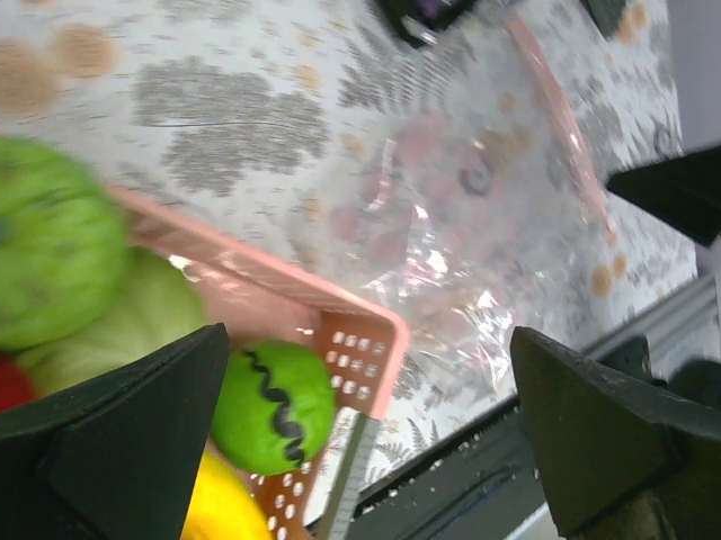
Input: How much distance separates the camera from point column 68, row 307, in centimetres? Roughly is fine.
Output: I'd estimate 17 centimetres.
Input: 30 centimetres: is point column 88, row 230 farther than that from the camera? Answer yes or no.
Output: No.
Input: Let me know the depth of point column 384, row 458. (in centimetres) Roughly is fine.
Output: Estimated at 40 centimetres.
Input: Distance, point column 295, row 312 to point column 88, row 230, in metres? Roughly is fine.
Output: Close to 0.19 metres.
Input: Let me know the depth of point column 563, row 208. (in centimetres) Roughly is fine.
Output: Depth: 51 centimetres.
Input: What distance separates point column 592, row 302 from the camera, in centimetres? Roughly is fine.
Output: 54 centimetres or so.
